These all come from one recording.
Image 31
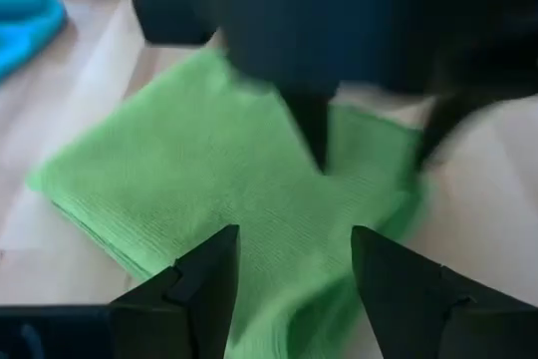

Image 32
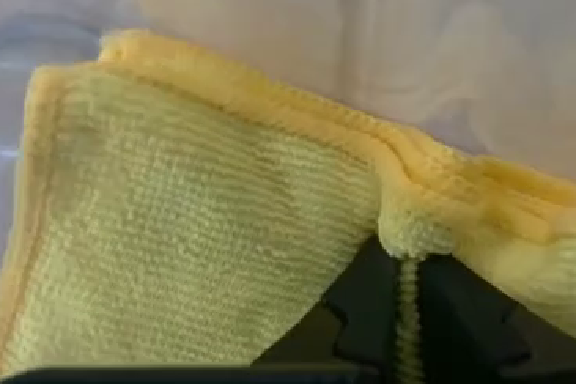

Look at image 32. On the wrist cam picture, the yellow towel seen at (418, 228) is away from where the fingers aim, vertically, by 1.4 cm up.
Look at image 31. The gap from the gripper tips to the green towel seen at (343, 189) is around 8.3 cm.
